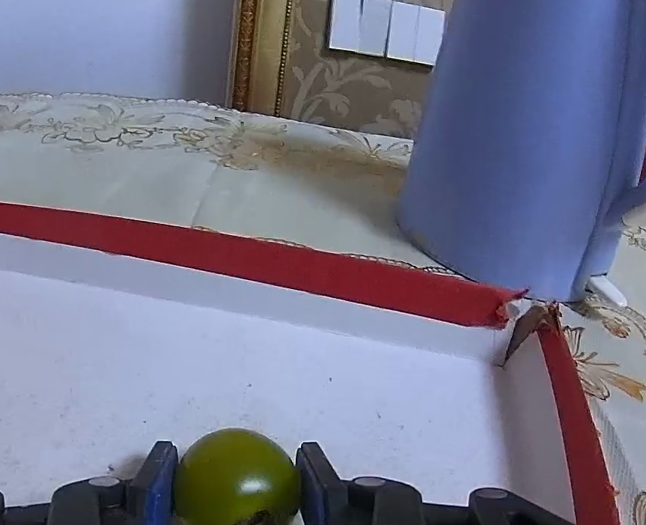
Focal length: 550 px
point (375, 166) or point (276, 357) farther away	Point (375, 166).
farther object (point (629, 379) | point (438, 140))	Point (438, 140).
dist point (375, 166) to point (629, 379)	280mm.
